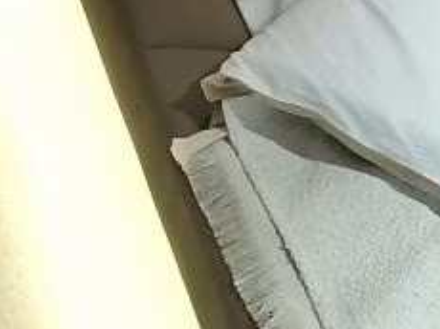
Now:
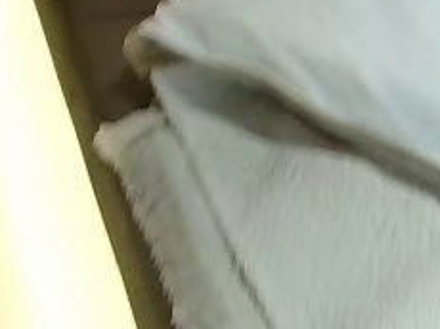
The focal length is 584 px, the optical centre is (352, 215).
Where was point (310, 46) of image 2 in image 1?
[351, 94]
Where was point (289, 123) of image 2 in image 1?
[322, 143]
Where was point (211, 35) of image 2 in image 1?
[276, 80]
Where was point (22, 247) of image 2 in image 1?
[70, 233]
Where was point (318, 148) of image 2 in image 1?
[344, 163]
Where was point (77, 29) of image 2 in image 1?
[143, 58]
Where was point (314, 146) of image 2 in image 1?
[341, 161]
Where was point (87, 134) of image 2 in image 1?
[148, 142]
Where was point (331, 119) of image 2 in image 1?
[361, 146]
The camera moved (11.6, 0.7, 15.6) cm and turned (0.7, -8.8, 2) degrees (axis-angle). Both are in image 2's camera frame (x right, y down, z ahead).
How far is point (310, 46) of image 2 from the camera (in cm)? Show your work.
In image 1: (351, 94)
Lens distortion: small
Corrected for the turn = (351, 94) rotated by (-0.7, 8.8, -2) degrees = (437, 99)
Parallax in x = 437 - 310 = 127 px
Pixels from centre = 437 - 352 = 85 px
Depth = (focal length * move right - pixels from centre * move ahead) / parallax = (584 * 11.6 - 85 * 15.6) / 127 = (6774.4 - 1326) / 127 = 5448.4 / 127 = 42.9 cm
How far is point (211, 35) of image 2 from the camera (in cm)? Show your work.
In image 1: (276, 80)
Lens distortion: small
Corrected for the turn = (276, 80) rotated by (-0.7, 8.8, -2) degrees = (362, 90)
Parallax in x = 362 - 211 = 151 px
Pixels from centre = 362 - 352 = 10 px
Depth = (focal length * move right - pixels from centre * move ahead) / parallax = (584 * 11.6 - 10 * 15.6) / 151 = (6774.4 - 156) / 151 = 6618.4 / 151 = 43.8 cm
